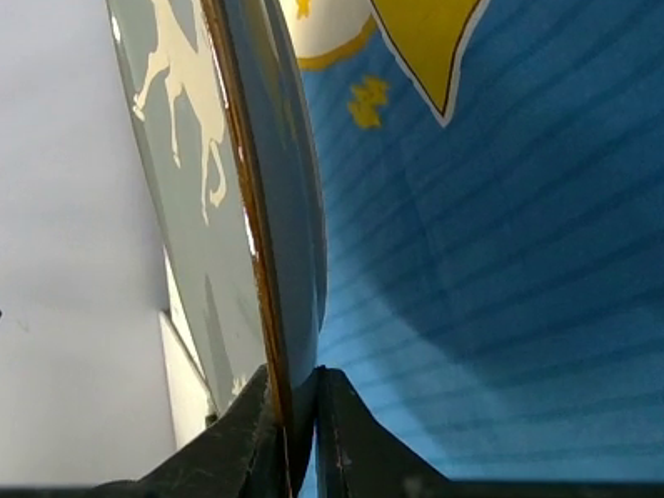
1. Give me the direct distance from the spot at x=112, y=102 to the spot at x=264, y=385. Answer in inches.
approx. 23.9 inches
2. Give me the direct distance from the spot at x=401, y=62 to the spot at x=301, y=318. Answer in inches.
approx. 5.6 inches
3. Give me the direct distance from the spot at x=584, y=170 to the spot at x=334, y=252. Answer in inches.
approx. 6.1 inches
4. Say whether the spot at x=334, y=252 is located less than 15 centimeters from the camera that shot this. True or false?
false
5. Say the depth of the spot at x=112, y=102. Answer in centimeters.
approx. 66.6 centimeters
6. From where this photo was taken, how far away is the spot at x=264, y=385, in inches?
approx. 4.8 inches
